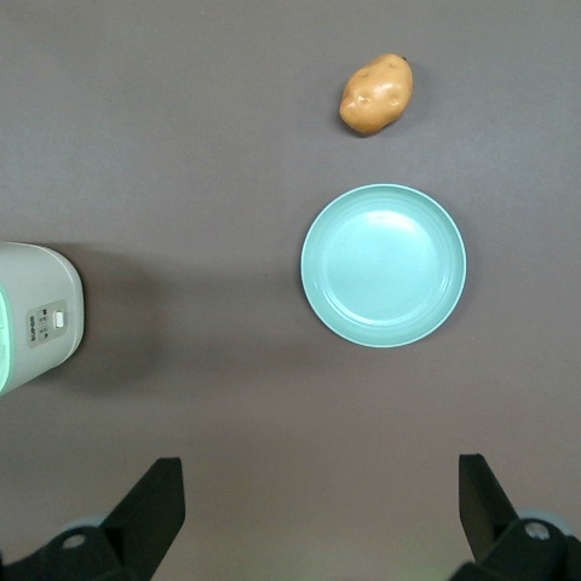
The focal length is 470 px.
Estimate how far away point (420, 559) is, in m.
0.654
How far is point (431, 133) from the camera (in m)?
0.559
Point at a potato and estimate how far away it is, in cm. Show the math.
Pixel: (378, 93)
Edges: (343, 118), (411, 71)
Span in the image = √((411 − 343)² + (118 − 71)²) = 83 px
Real span ≈ 8.9 cm
Distance = focal length × real span / span in the image = 470 × 8.9 / 83 = 50.4 cm
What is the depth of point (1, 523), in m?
0.661
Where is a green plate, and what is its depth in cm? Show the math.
Pixel: (383, 254)
Edges: (301, 265), (465, 265)
Span in the image = 465 − 301 = 164 px
Real span ≈ 19.7 cm
Distance = focal length × real span / span in the image = 470 × 19.7 / 164 = 56.5 cm
